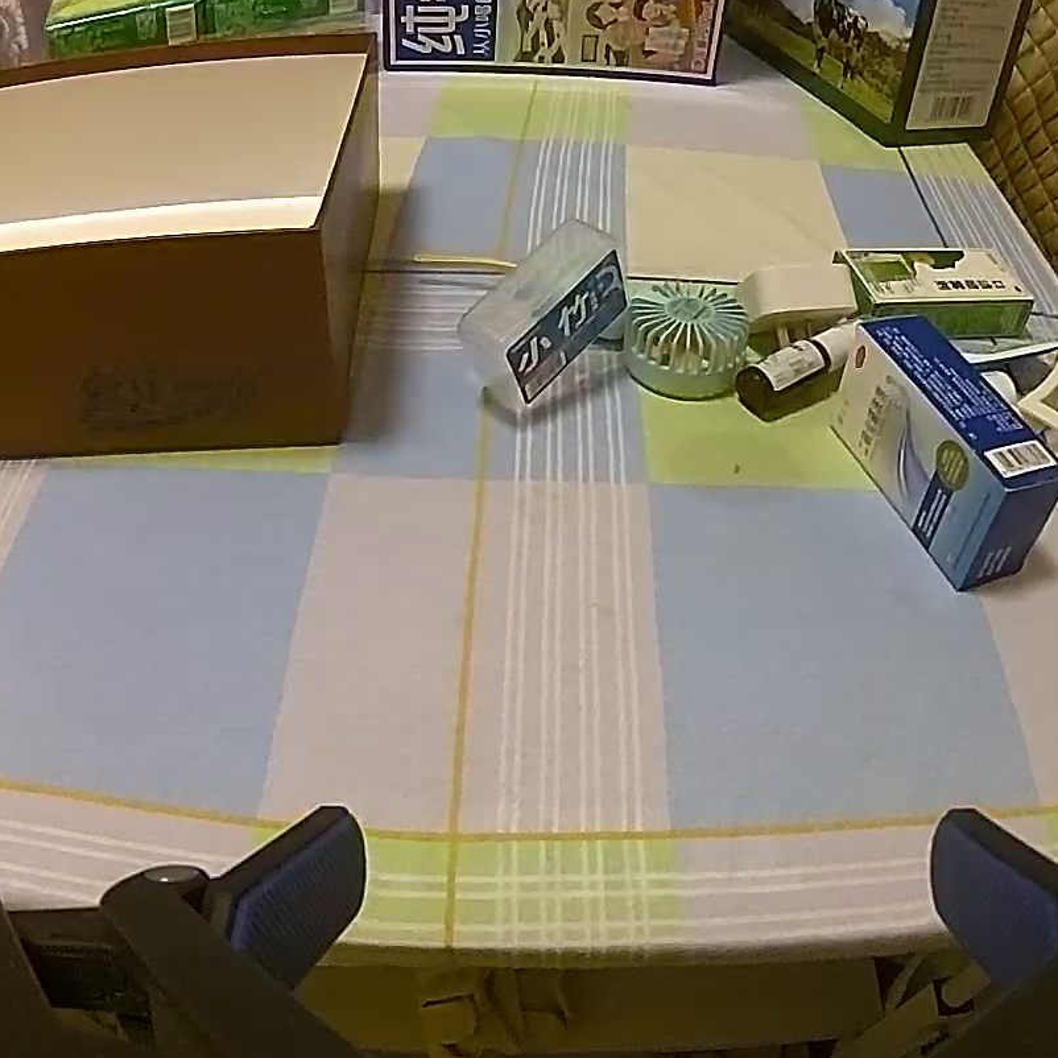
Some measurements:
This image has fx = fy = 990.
For the small bottle and the open cardboard box, which is farther from the camera? -> small bottle
Work out whether the flat carton located at (939, 285) or the long carton located at (953, 450) is the more distant one. -> flat carton
Taking depth into account, what's the distance between the open cardboard box located at (56, 272) and the long carton located at (953, 450) (centimeters)? A rough figure will do. Digits only. -> 39
Ignore everything else; how wide is the small fan (centimeters)? A rough figure will do. Digits only. -> 6
